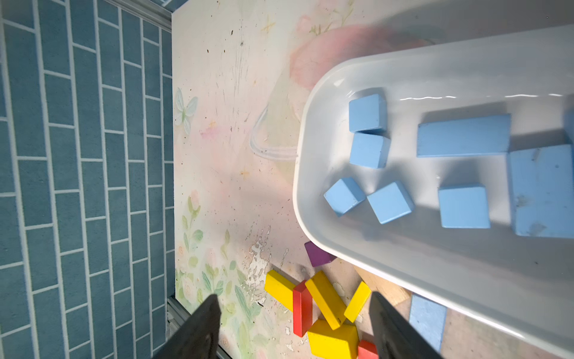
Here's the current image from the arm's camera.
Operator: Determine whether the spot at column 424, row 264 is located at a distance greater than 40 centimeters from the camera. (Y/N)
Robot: N.
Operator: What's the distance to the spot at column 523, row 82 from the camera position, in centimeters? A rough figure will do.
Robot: About 15 centimeters.
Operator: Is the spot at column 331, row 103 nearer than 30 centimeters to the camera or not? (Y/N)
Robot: Y.
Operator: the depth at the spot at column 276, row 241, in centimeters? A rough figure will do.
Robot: About 33 centimeters.
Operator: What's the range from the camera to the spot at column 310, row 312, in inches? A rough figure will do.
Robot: About 11 inches.
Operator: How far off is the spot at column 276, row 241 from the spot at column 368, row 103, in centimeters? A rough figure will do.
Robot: About 23 centimeters.
